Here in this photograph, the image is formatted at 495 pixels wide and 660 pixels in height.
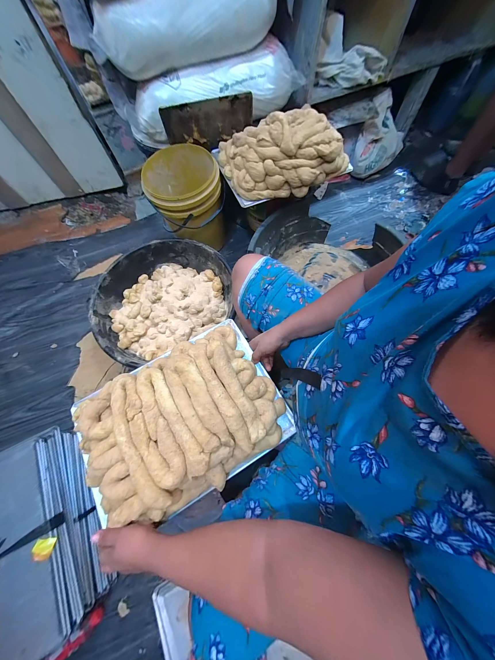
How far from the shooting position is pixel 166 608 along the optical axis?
1.641ft

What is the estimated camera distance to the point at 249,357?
21.58 inches

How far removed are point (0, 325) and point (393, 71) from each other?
1.95 metres

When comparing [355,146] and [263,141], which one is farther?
[355,146]

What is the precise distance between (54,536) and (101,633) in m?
0.32

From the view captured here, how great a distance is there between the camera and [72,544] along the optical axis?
1.853 ft

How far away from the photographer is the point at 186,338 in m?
0.81

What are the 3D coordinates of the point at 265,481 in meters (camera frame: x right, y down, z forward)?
(0.035, 0.299, 0.411)

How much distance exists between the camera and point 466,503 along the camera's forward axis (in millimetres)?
144

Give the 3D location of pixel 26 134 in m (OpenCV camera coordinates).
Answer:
(-0.981, -0.864, 0.923)

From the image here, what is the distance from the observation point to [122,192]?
4.159ft

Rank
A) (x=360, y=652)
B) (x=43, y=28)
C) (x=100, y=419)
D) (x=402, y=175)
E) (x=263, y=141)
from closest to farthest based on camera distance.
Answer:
(x=360, y=652) → (x=100, y=419) → (x=263, y=141) → (x=43, y=28) → (x=402, y=175)

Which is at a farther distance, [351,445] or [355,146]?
[355,146]

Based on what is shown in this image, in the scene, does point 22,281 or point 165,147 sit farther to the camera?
point 22,281

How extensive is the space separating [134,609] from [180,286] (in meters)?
1.00

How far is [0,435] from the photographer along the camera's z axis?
75.2 centimetres

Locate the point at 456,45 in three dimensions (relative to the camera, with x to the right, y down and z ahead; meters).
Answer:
(0.821, -1.116, 0.818)

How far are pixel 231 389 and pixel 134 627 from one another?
30.56 inches

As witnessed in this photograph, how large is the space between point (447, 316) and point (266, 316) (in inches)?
14.93

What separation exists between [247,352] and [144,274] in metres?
0.69

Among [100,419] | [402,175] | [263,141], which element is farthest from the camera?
[402,175]

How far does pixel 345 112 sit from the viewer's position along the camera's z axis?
35.41 inches

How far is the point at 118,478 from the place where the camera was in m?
0.40
